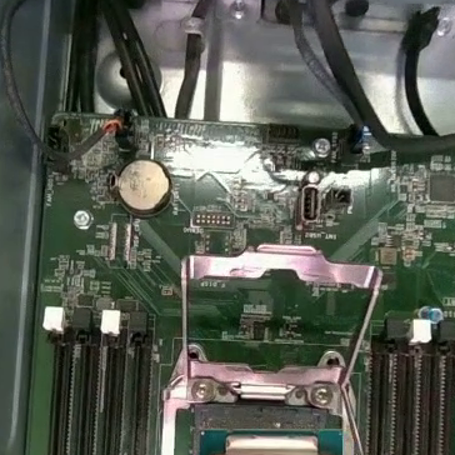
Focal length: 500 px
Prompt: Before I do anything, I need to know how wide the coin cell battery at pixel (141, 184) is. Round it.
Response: Maybe 2 centimeters.

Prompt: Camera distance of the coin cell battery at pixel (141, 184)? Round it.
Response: The coin cell battery at pixel (141, 184) sits about 19 centimeters away.

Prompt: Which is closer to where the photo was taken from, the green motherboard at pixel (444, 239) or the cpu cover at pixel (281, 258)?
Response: The nearer one is the cpu cover.

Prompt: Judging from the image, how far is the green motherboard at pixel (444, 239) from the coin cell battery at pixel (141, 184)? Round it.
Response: Somewhere around 13 centimeters.

